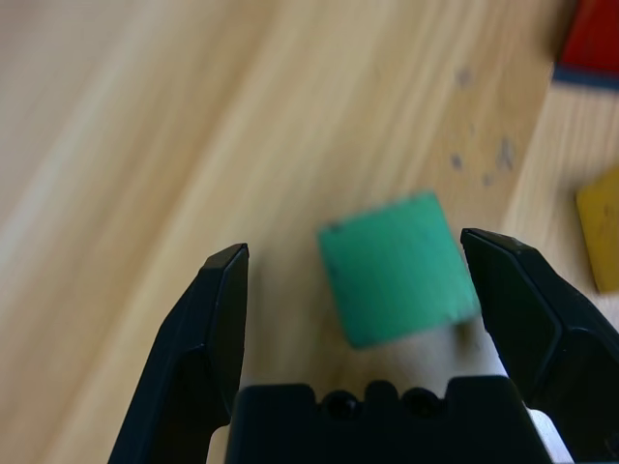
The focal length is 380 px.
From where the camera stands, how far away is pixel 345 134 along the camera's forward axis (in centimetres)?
17.5

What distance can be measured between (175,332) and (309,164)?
0.110 metres

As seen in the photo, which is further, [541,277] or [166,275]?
[166,275]

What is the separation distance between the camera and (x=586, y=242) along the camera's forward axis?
0.148 metres

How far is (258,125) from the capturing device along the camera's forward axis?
0.594 ft

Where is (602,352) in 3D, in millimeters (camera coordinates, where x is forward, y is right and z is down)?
(70, 54, 22)

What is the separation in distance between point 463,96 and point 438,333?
0.342 ft

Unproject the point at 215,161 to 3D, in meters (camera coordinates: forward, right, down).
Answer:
(0.179, -0.044, -0.034)

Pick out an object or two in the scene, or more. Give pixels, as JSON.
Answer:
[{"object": "green block", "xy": [396, 281]}]

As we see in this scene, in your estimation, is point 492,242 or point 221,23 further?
point 221,23

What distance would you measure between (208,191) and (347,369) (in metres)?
0.098

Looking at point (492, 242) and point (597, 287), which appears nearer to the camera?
point (492, 242)

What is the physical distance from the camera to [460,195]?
6.23 inches

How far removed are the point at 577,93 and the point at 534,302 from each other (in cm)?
12.7

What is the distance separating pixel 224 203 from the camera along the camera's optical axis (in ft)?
0.568

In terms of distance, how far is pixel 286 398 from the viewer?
61 mm

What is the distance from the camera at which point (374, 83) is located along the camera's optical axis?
0.179m

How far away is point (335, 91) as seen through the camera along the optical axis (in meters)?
0.182
